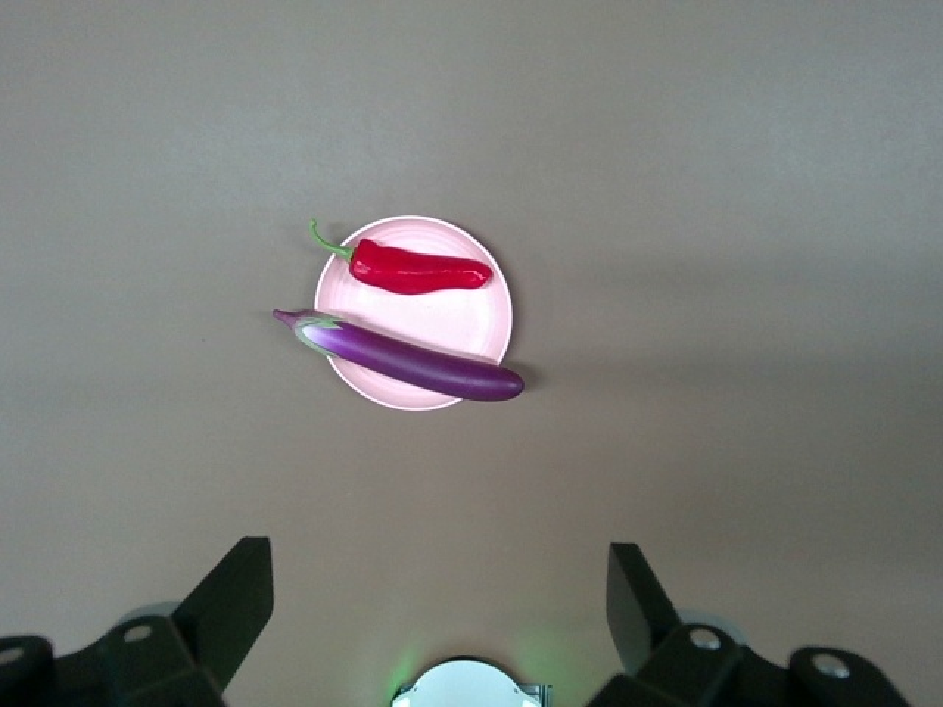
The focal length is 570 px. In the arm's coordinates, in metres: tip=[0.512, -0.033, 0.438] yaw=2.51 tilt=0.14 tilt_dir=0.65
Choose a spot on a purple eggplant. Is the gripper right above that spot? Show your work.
Purple eggplant: at (457, 376)
Spot straight below the gripper: (482, 327)
Offset right in the picture ≈ -0.024 m
Offset up in the picture ≈ -0.039 m
Picture right, in the arm's axes = (cos(yaw), sin(yaw)) = (cos(2.51), sin(2.51)) = (-0.807, 0.590)
Picture up, in the arm's axes = (-sin(yaw), cos(yaw)) = (-0.590, -0.807)
Move = offset right · picture right + offset up · picture up = -0.024 · (-0.807, 0.590) + (-0.039) · (-0.590, -0.807) = (0.042, 0.017) m
Target = tip + move = (0.512, -0.033) + (0.042, 0.017) = (0.554, -0.016) m
Length of the move = √(0.042² + 0.017²) = 0.045 m
Lined up (within 0.02 m)? 0.045 ≥ 0.02, so no
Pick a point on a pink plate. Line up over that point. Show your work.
Pink plate: at (466, 323)
Spot straight below the gripper: (482, 327)
Offset right in the picture ≈ -0.017 m
Offset up in the picture ≈ 0.005 m
Picture right, in the arm's axes = (cos(yaw), sin(yaw)) = (cos(2.51), sin(2.51)) = (-0.807, 0.590)
Picture up, in the arm's axes = (-sin(yaw), cos(yaw)) = (-0.590, -0.807)
Move = offset right · picture right + offset up · picture up = -0.017 · (-0.807, 0.590) + 0.005 · (-0.590, -0.807) = (0.011, -0.014) m
Target = tip + move = (0.512, -0.033) + (0.011, -0.014) = (0.523, -0.047) m
Length of the move = √(0.011² + (-0.014)²) = 0.018 m
Lined up before moving (within 0.02 m)? 0.018 < 0.02, so yes
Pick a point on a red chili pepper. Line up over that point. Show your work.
Red chili pepper: at (401, 271)
Spot straight below the gripper: (482, 327)
Offset right in the picture ≈ -0.075 m
Offset up in the picture ≈ 0.060 m
Picture right, in the arm's axes = (cos(yaw), sin(yaw)) = (cos(2.51), sin(2.51)) = (-0.807, 0.590)
Picture up, in the arm's axes = (-sin(yaw), cos(yaw)) = (-0.590, -0.807)
Move = offset right · picture right + offset up · picture up = -0.075 · (-0.807, 0.590) + 0.060 · (-0.590, -0.807) = (0.025, -0.093) m
Target = tip + move = (0.512, -0.033) + (0.025, -0.093) = (0.537, -0.126) m
Length of the move = √(0.025² + (-0.093)²) = 0.096 m
Lined up before moving (within 0.02 m)? 0.096 ≥ 0.02, so no
